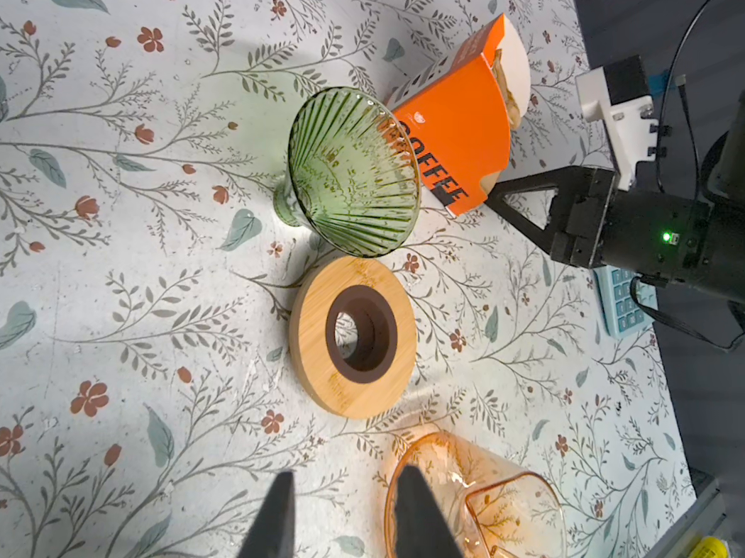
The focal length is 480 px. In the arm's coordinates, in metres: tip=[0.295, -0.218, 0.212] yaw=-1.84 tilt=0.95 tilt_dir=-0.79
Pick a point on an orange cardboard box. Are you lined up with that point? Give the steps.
Orange cardboard box: at (456, 108)
Where the gripper would land, going straight down: (119, 436)
Error right in the image ~ 0.183 m
Error up in the image ~ 0.200 m
Image right, in the arm's axes = (cos(yaw), sin(yaw)) = (cos(-1.84), sin(-1.84)) = (-0.266, -0.964)
Image up, in the arm's axes = (-sin(yaw), cos(yaw)) = (0.964, -0.266)
Move = error right * image right + error up * image up = 0.183 * (-0.266, -0.964) + 0.200 * (0.964, -0.266) = (0.144, -0.230) m
Target = tip + move = (0.295, -0.218) + (0.144, -0.230) = (0.439, -0.448) m
Distance to move = sqrt(0.144**2 + (-0.230)**2) = 0.271 m
Lined up (within 0.02 m)? 0.271 >= 0.02, so no
